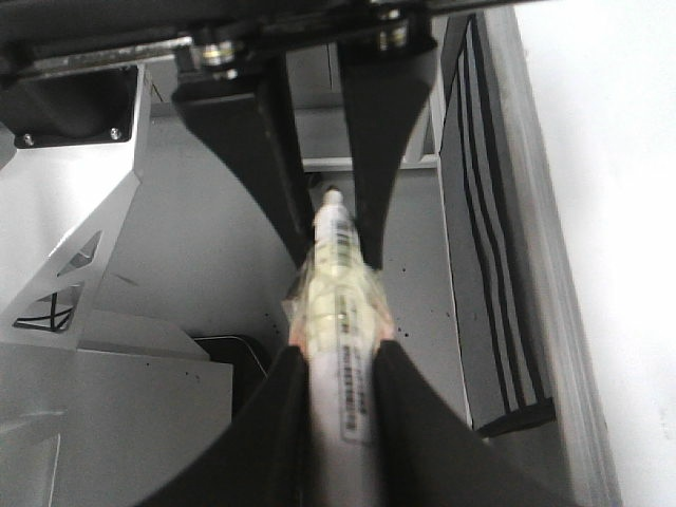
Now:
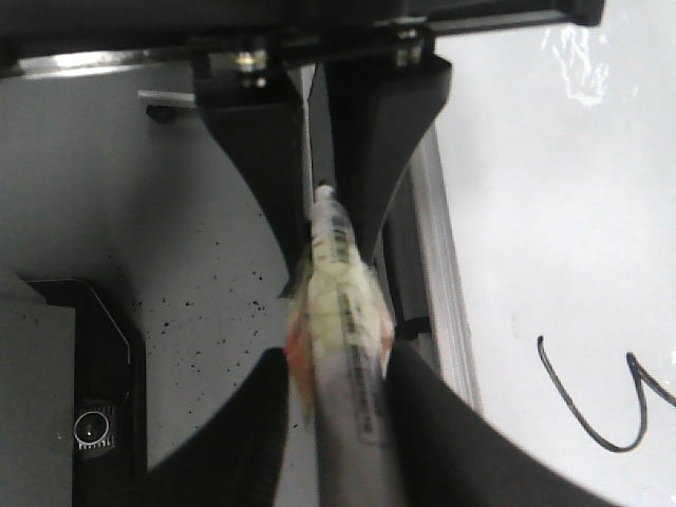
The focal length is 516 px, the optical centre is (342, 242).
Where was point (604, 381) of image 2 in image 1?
out of view
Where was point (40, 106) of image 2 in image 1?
[210, 182]
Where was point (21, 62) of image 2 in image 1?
moved
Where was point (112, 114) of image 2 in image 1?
hidden
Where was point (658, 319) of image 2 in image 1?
out of view
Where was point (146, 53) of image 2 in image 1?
moved
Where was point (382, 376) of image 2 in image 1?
on the gripper
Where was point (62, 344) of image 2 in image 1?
[220, 400]
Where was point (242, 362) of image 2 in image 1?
hidden
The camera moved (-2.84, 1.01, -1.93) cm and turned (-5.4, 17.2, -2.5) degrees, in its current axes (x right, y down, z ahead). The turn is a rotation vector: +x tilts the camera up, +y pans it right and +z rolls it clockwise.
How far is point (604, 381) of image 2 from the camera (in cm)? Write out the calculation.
In image 1: out of view, so can't triangulate
Depth ≈ 23.6 cm
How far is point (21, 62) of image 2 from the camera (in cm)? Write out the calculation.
In image 1: it moved, so can't triangulate
Depth ≈ 11.3 cm
